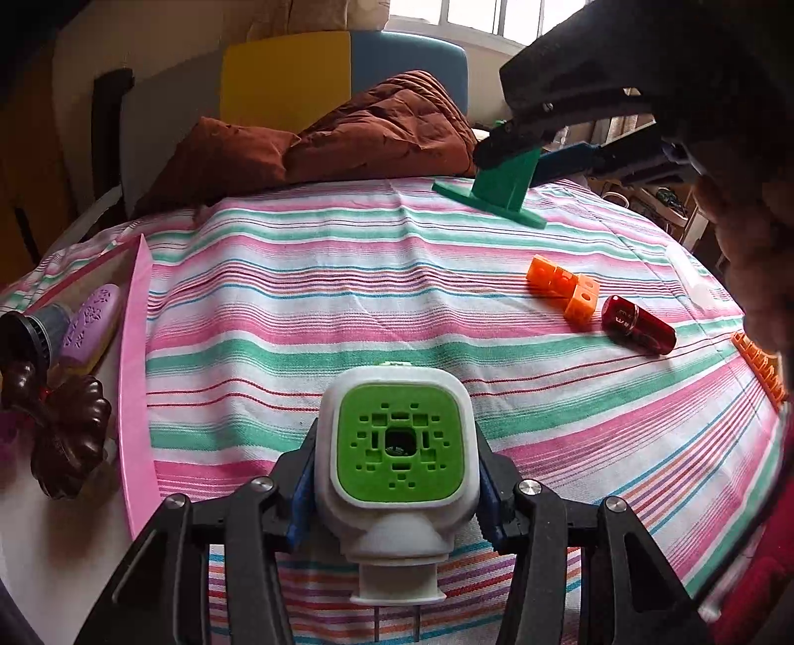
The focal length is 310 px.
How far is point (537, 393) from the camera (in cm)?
14.8
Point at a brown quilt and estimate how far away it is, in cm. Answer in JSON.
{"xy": [403, 126], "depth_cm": 36.5}
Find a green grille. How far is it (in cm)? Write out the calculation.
Position in the image: (401, 435)
Endpoints: (337, 443), (462, 443)
Span in the image = 462 − 337 = 125 px
Real span ≈ 3.6 cm
Depth = focal length × real span ÷ span in the image = 310 × 3.6 ÷ 125 = 8.9 cm
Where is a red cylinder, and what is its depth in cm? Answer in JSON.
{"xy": [627, 319], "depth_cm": 17.9}
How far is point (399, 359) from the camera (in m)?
0.156
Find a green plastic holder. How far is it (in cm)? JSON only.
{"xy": [497, 191], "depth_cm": 15.1}
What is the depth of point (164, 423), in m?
0.112
